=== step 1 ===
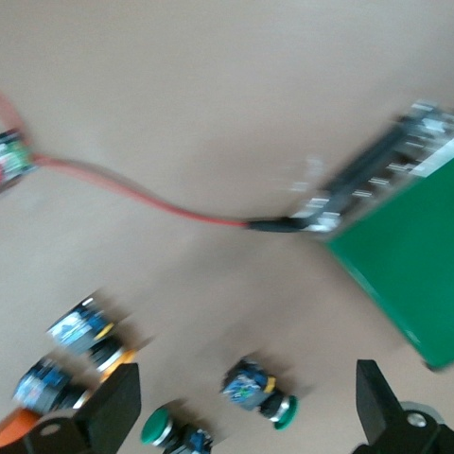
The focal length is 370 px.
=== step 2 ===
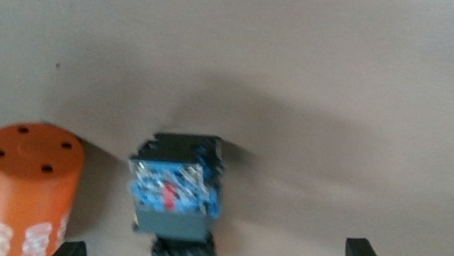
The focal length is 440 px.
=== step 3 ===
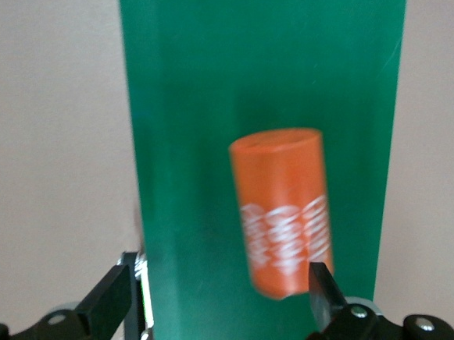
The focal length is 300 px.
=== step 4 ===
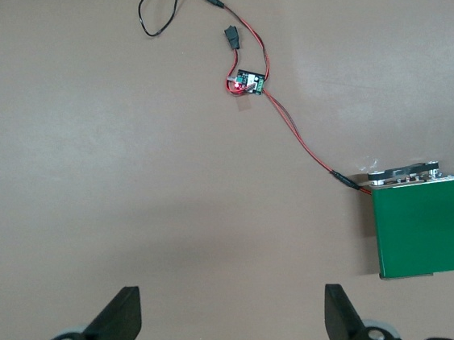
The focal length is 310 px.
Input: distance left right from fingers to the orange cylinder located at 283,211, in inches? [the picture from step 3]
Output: right: 1.3
